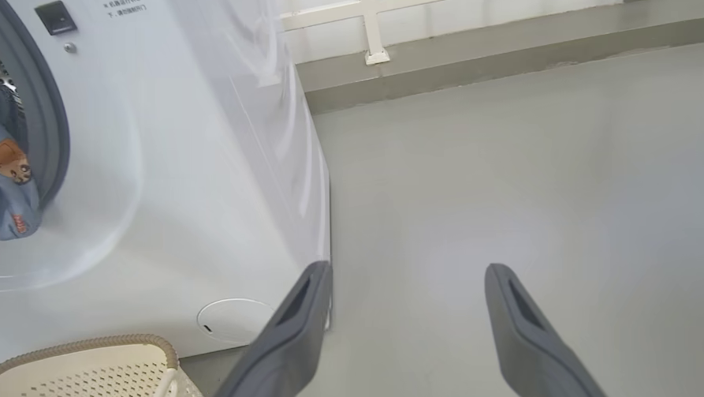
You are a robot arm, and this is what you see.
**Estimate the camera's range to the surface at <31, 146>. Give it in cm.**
37.2 cm.

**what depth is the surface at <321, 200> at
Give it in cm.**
68.9 cm.

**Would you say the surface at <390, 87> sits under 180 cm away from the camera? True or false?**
True.

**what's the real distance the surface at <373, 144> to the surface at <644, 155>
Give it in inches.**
22.4 in.

